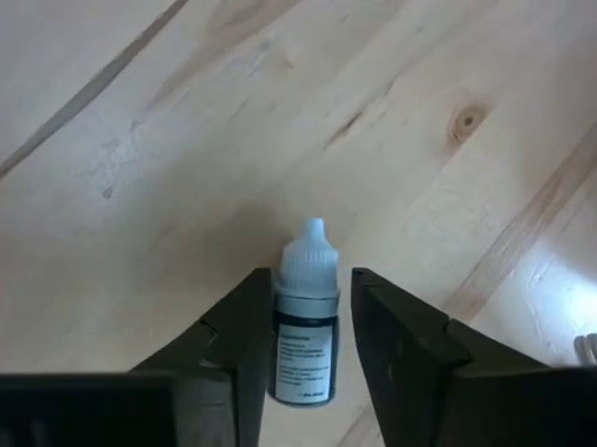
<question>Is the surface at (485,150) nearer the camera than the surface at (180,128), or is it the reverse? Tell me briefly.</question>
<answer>Going with the surface at (180,128).</answer>
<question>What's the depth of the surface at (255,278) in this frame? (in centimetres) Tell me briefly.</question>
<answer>Close to 9.8 centimeters.</answer>
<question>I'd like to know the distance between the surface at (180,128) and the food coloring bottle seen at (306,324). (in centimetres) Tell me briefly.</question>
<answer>Close to 6.0 centimeters.</answer>
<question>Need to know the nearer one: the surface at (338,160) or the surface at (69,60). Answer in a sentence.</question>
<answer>The surface at (69,60) is closer to the camera.</answer>
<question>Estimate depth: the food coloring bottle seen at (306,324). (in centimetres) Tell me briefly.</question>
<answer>Close to 9.7 centimeters.</answer>
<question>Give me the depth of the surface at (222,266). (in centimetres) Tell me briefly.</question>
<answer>Roughly 11.2 centimeters from the viewpoint.</answer>
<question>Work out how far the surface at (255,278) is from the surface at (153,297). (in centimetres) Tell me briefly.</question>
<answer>Estimated: 3.1 centimeters.</answer>
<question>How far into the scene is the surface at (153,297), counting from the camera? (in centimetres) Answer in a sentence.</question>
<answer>The depth is 10.7 centimeters.</answer>
